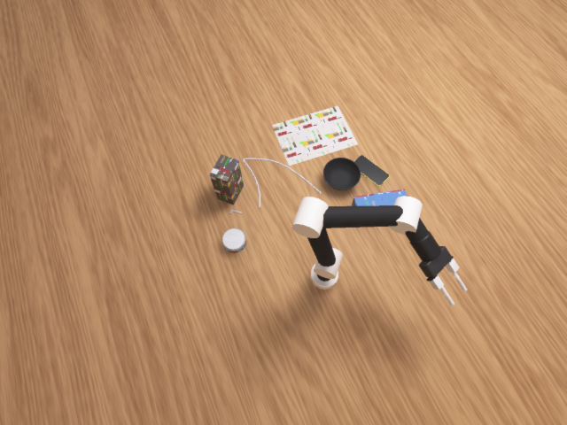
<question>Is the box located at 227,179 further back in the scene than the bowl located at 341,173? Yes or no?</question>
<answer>No.</answer>
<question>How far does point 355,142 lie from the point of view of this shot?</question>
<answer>1.58 metres.</answer>
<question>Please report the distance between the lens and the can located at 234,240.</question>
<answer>1.37 metres.</answer>
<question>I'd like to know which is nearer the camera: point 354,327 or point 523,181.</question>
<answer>Point 354,327.</answer>
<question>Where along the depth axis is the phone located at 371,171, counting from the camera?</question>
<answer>1.51 metres.</answer>
